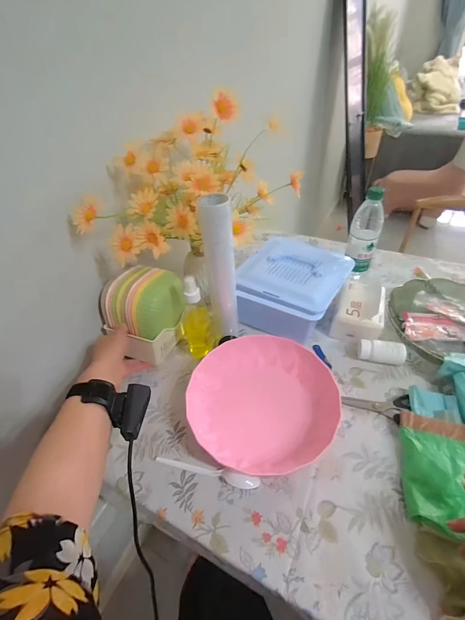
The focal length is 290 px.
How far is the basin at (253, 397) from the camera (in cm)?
49.0
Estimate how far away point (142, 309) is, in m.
0.51
